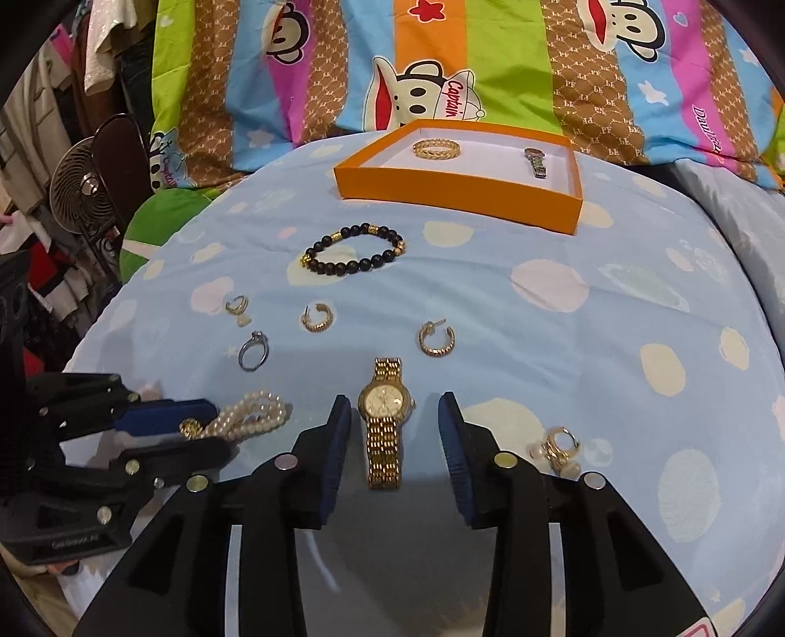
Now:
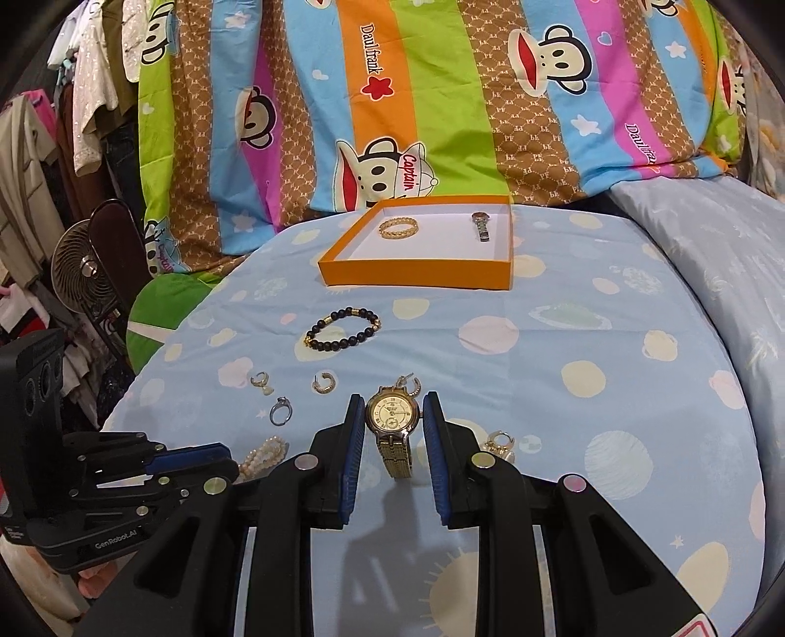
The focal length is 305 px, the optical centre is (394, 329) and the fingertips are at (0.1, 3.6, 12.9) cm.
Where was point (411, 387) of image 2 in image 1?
[440, 340]
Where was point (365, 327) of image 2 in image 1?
[384, 249]
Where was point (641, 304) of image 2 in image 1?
[715, 293]
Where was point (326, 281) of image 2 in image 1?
[341, 193]
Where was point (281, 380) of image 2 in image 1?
[264, 308]
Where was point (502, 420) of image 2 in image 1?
[564, 409]
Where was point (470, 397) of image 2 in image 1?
[521, 367]
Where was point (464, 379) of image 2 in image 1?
[515, 339]
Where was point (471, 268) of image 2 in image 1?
[530, 197]
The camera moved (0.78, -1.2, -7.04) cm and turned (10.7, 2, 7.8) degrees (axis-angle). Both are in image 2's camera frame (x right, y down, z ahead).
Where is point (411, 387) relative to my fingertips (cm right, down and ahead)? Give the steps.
Same point in image 1: (440, 340)
Lens distortion: small
Without the rotation = (440, 340) rotated by (-10.7, -2, -7.8) degrees = (435, 392)
Disparity in x = 435 - 411 = 24 px
Pixels from centre = 435 - 394 = 41 px
Depth = (focal length * move right - pixels from centre * move ahead) / disparity = (305 * 0.78 - 41 * (-7.04)) / 24 = (237.9 - (-288.64)) / 24 = 526.54 / 24 = 21.9 cm
Right of the camera = (x - centre x) * depth / focal length = (411 - 394) * 21.9 / 305 = 1.2 cm
Down from the camera = (y - centre y) * depth / focal length = (387 - 329) * 21.9 / 305 = 4.2 cm
Offset = (right, down, depth) - fingertips = (1.2, 4.2, 21.9) - (0.1, 3.6, 12.9) = (1.1, 0.6, 9.0) cm
Between the fingers? no
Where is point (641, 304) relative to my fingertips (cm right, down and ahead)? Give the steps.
Same point in image 1: (715, 293)
Lens distortion: too large to triangulate
Estimated depth ≈ 21.9 cm
Right of the camera ≈ 23.7 cm
Down from the camera ≈ -2.4 cm
Offset = (right, down, depth) - fingertips = (23.7, -2.4, 21.9) - (0.1, 3.6, 12.9) = (23.6, -6.0, 9.0) cm
Between the fingers? no
